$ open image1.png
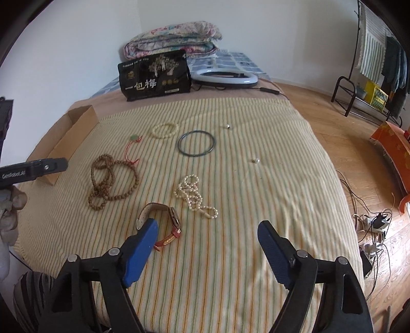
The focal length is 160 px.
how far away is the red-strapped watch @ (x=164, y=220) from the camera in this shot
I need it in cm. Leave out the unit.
20.4
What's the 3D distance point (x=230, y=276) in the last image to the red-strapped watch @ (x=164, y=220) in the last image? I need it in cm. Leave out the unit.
11.2
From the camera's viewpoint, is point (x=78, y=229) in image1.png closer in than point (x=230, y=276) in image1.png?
No
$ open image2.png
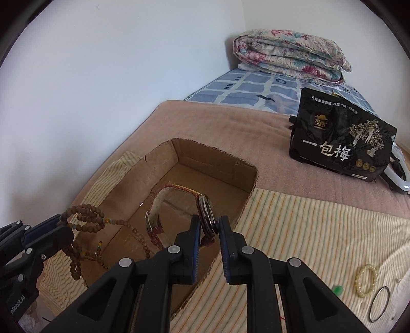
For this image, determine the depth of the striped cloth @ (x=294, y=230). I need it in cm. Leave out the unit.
19.6
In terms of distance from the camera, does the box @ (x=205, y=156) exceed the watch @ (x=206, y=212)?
Yes
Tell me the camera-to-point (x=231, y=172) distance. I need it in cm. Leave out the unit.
23.6
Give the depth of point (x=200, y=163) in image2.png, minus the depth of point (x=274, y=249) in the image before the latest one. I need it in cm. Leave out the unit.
19.2
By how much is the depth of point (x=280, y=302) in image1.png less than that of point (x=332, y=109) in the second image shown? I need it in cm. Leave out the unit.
5.8
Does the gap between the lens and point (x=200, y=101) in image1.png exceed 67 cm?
No
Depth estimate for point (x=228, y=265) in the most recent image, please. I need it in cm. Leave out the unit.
7.1
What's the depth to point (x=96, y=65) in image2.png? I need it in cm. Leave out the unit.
24.3
